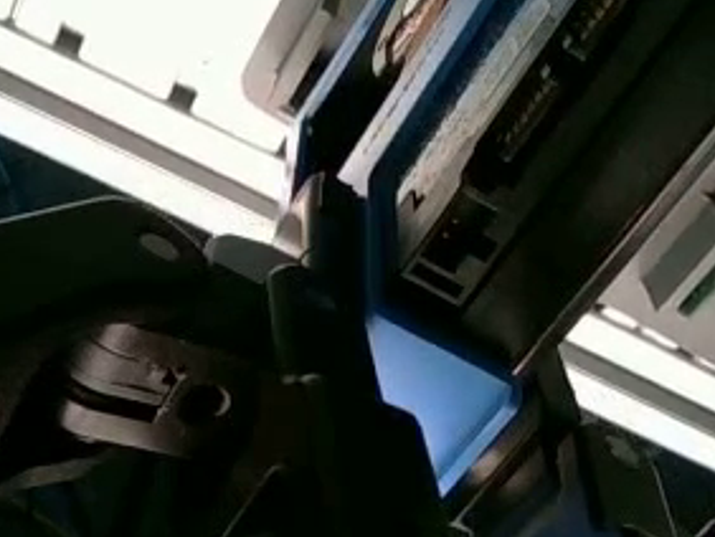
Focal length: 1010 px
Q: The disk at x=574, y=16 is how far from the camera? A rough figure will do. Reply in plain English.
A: Somewhere near 12 centimetres.
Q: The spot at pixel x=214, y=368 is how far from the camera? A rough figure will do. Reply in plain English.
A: Somewhere near 11 centimetres.
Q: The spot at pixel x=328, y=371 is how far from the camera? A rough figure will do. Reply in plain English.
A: Somewhere near 10 centimetres.
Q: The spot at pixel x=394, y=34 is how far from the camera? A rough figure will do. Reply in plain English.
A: Somewhere near 20 centimetres.
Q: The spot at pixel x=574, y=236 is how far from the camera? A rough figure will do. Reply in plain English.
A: Somewhere near 13 centimetres.
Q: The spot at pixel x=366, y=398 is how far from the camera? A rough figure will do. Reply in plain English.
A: Somewhere near 10 centimetres.
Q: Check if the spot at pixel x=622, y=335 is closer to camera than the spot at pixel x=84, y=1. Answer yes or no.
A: no
